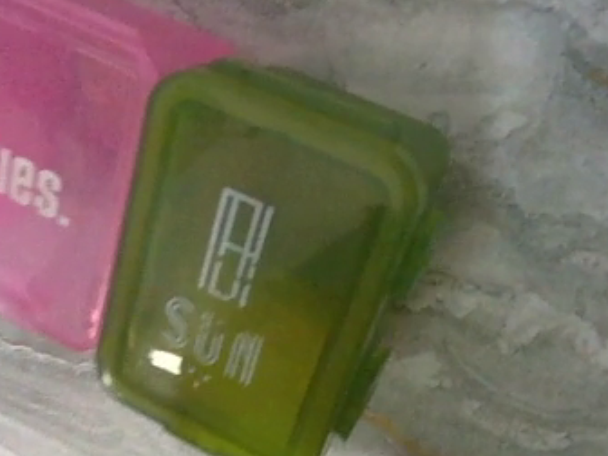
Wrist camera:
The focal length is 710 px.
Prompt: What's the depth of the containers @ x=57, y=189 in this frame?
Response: 0.080 m

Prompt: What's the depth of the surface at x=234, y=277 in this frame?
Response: 0.071 m

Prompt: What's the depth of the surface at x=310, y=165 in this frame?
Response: 0.065 m

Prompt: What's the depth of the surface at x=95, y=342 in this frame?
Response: 0.084 m

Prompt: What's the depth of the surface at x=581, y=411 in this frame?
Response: 0.086 m

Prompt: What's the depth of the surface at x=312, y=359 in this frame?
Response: 0.070 m

